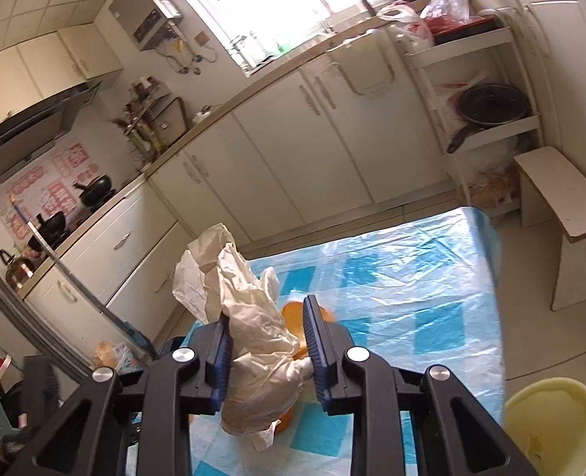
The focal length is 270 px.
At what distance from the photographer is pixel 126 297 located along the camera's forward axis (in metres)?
1.140

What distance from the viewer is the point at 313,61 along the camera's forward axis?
32.41 inches

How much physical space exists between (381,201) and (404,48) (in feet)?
2.165

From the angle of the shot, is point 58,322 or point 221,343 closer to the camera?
point 221,343

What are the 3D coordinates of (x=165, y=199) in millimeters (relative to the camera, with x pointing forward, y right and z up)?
(1460, -748, 229)

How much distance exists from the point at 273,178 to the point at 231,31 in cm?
104.2

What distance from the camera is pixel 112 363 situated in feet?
2.693

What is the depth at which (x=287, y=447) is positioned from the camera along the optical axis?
212mm

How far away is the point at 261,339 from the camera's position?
9.6 centimetres

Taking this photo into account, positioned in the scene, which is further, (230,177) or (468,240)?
(230,177)

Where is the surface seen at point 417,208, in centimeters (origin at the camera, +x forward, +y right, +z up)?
(106.4, 53.6, 12.7)

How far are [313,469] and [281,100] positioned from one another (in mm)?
1083

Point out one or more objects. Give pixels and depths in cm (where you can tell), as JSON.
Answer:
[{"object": "white stool", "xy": [569, 207]}, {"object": "pale yellow plastic seat", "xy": [547, 426]}, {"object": "white plastic bag", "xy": [252, 339], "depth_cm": 9.5}]

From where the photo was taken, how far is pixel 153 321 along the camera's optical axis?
1.239 metres

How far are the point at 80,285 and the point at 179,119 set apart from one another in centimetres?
124.4

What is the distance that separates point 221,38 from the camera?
126.5cm

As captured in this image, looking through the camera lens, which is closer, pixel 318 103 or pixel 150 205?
pixel 318 103

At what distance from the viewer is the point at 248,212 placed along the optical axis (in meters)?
1.371
